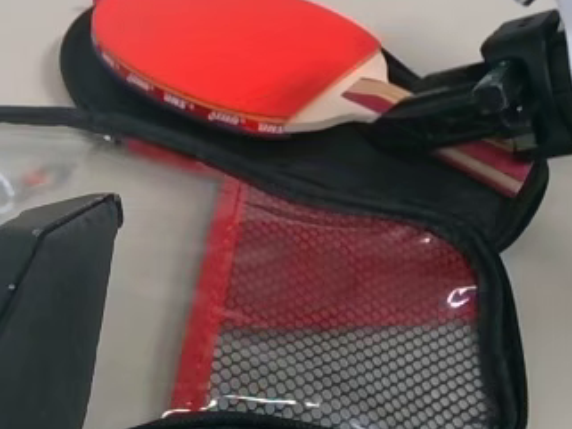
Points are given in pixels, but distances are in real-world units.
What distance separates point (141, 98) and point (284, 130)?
0.078 meters

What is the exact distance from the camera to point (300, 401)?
0.816 ft

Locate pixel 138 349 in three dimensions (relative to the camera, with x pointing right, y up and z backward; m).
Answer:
(-0.054, -0.050, -0.263)

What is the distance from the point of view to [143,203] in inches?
12.51

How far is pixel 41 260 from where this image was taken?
0.246ft

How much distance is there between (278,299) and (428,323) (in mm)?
59

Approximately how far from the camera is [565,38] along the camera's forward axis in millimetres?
281

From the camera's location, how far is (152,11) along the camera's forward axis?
1.291 feet

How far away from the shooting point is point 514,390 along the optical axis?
25.8 centimetres

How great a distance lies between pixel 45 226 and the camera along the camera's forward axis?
0.080 metres

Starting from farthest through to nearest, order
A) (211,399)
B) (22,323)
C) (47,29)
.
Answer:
(47,29), (211,399), (22,323)

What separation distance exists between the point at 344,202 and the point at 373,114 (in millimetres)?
57

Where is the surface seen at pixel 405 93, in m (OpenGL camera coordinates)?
(0.061, 0.062, -0.355)

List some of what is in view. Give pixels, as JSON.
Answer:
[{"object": "mesh pocket", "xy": [323, 317]}]

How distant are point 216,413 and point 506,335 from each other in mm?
116

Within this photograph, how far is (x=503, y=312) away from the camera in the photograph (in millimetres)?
279

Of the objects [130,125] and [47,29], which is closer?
[130,125]

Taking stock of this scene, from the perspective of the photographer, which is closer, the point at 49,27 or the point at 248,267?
the point at 248,267
